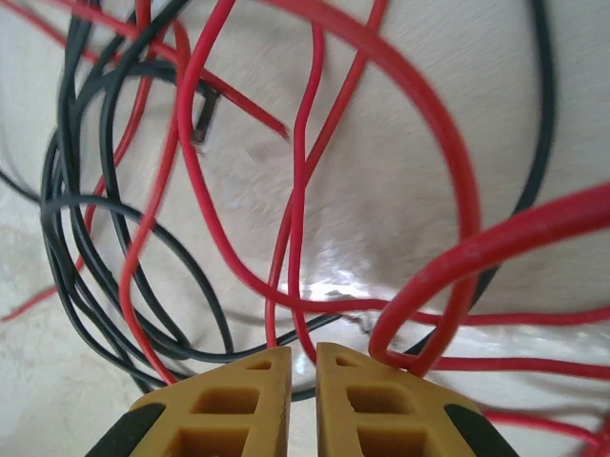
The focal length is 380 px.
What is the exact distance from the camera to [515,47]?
0.083 meters

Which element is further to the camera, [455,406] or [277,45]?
[277,45]

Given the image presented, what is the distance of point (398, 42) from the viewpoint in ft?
0.304

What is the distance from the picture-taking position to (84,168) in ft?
0.519

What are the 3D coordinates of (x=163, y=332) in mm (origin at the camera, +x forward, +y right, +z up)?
(160, -60, -46)

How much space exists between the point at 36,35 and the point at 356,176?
0.470ft

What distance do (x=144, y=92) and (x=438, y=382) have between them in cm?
13.7

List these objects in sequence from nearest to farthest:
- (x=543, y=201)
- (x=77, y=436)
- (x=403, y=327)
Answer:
(x=543, y=201) < (x=403, y=327) < (x=77, y=436)

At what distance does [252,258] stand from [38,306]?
0.155m

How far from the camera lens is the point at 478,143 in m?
0.091

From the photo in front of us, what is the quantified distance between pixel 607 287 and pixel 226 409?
90 mm

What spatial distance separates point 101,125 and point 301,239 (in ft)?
0.259

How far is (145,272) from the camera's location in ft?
0.523

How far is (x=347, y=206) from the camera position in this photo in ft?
0.363

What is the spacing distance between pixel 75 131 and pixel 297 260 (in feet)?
0.332

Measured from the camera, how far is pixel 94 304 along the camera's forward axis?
0.168 metres

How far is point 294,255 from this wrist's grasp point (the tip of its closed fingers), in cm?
3.6

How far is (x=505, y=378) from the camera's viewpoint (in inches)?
4.08

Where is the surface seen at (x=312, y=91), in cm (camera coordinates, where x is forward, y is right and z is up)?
(10.4, 0.3, 3.7)

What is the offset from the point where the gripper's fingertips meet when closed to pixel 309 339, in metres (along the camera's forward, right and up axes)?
(0.031, 0.001, -0.004)

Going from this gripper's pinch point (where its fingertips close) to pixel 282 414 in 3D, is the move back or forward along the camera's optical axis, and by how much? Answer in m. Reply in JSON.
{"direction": "back", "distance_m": 0.030}

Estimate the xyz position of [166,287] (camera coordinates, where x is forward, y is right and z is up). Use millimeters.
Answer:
(156, -57, -25)

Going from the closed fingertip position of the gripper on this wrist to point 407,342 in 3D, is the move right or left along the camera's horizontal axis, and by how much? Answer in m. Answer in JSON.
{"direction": "right", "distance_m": 0.032}

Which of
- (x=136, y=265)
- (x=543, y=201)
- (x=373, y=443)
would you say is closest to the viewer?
(x=373, y=443)

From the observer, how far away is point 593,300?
0.293 ft

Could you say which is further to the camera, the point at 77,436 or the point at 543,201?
the point at 77,436

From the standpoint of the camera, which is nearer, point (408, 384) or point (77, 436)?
point (408, 384)
